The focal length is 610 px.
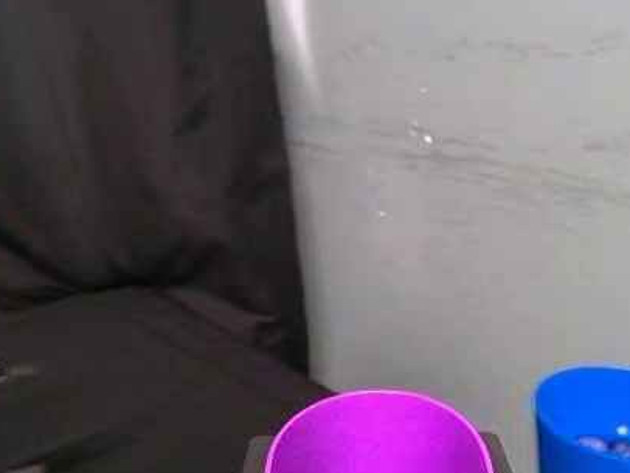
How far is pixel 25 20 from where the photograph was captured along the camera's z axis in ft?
2.212

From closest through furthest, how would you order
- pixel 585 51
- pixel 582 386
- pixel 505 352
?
pixel 582 386
pixel 585 51
pixel 505 352

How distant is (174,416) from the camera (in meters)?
0.539

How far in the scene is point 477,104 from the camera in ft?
2.264

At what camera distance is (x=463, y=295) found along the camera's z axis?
0.775m

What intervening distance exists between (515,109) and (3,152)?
0.573 meters

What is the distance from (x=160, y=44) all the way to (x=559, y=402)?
0.621 metres

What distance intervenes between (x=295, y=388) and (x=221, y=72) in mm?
408

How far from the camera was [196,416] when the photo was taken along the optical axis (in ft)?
1.763

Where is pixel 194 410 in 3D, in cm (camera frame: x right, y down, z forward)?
(-10.8, 15.7, 54.8)

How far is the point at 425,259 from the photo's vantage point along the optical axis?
2.669 ft

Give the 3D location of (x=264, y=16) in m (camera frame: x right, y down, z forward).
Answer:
(-0.066, -0.291, 0.820)

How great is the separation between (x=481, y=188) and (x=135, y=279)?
46.3 cm

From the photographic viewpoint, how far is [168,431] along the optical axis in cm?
51.7

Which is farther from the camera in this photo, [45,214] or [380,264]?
[380,264]

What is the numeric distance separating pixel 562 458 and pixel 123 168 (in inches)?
25.49

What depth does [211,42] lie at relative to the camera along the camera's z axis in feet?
2.463

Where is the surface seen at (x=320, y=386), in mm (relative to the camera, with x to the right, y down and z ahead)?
(5, 143, 573)

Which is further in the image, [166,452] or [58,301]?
[58,301]

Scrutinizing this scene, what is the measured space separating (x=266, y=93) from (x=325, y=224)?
0.778 ft

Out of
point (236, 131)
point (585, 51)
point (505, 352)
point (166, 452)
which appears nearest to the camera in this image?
point (166, 452)

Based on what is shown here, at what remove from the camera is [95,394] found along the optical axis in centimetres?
58.0

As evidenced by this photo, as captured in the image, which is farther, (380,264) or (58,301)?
(380,264)
